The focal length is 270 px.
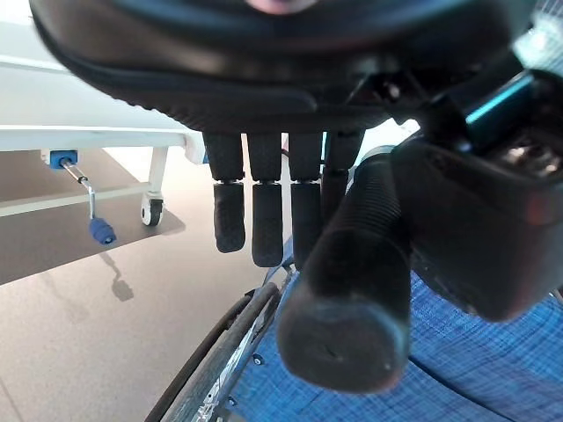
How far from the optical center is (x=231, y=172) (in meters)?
0.12

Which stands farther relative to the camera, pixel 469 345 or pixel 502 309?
pixel 469 345

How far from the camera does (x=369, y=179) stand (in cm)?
7.7

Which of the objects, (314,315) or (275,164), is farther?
(275,164)

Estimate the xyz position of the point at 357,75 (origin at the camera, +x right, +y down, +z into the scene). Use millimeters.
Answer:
(13, -29, 54)

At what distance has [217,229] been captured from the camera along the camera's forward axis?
0.13m

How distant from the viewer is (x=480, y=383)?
10.58 inches

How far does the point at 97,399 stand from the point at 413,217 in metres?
0.75

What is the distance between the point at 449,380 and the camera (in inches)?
11.29

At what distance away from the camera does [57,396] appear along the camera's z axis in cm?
52.3

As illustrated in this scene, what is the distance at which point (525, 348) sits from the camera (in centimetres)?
24.3

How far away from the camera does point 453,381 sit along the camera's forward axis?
0.28 meters

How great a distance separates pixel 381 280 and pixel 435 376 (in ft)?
1.07

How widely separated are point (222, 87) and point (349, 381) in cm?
6.3

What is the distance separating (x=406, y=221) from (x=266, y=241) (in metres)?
0.08

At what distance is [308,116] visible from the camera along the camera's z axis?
0.07 m

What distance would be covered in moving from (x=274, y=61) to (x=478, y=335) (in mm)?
318

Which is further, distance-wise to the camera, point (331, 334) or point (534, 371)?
point (534, 371)

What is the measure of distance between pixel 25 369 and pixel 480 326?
801 millimetres

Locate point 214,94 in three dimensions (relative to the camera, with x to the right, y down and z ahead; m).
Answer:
(-0.018, -0.028, 0.061)

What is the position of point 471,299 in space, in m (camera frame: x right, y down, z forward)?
(0.040, 0.018, 0.060)

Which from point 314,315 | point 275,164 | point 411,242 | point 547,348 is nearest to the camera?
point 314,315

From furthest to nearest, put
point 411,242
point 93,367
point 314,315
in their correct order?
1. point 93,367
2. point 411,242
3. point 314,315
